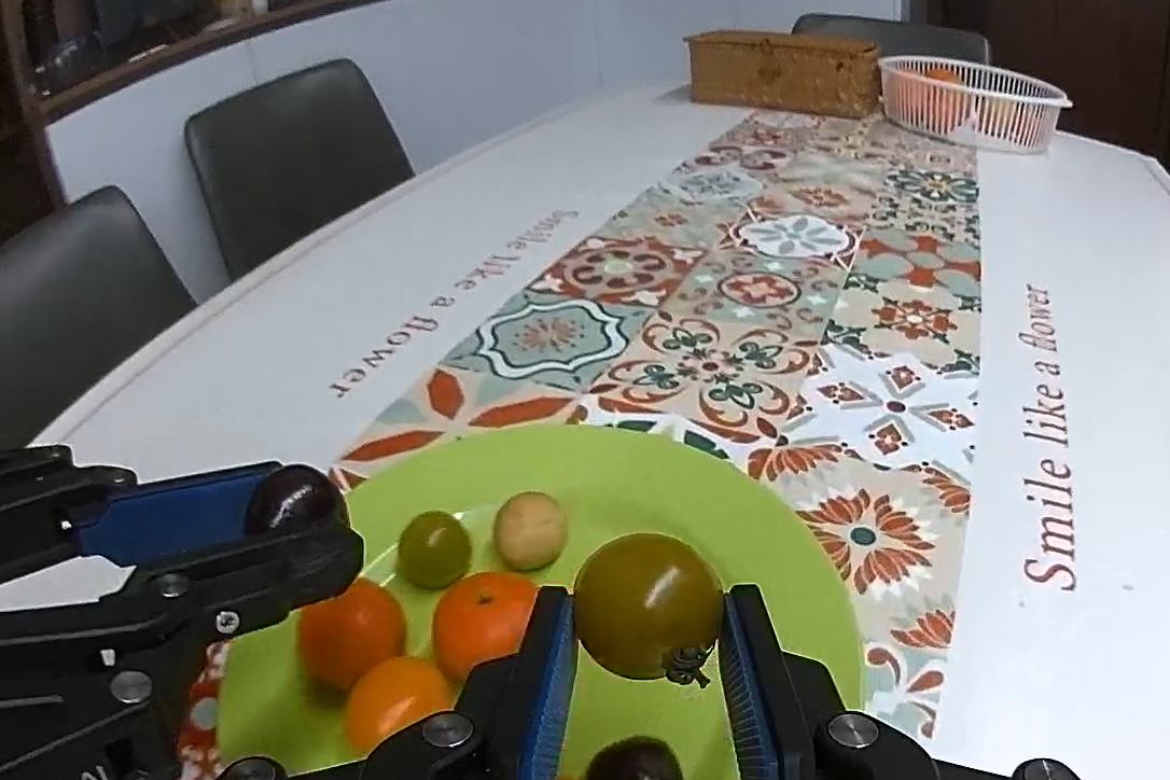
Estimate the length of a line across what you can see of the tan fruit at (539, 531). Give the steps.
Physical size ≈ 2.7 cm
Opposite edges: (493, 531), (567, 531)
Size in the image = 567 − 493 = 74 px
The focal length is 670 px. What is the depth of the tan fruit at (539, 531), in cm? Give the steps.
Depth = focal length × physical size / size in the image = 670 × 2.7 / 74 = 24.4 cm
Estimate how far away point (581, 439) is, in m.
0.28
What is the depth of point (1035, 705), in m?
0.19
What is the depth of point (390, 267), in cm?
48.6
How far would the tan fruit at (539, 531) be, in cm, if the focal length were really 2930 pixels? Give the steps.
Depth = focal length × physical size / size in the image = 2930 × 2.7 / 74 = 106.9 cm
